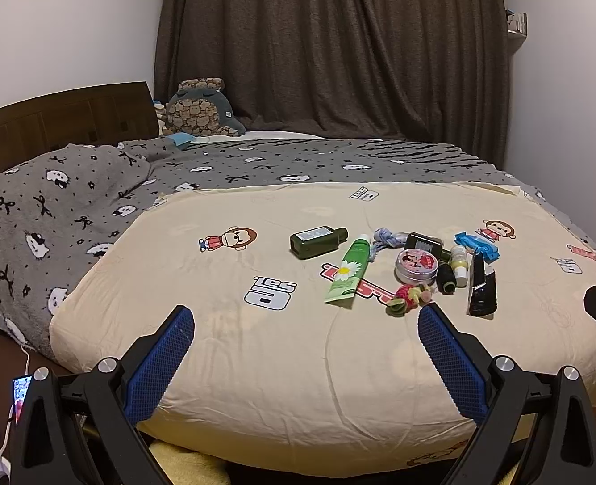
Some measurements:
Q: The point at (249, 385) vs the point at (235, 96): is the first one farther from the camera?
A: no
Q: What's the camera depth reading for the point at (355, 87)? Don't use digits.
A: one hundred forty-nine centimetres
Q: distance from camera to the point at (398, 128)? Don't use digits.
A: one hundred fifty-eight centimetres
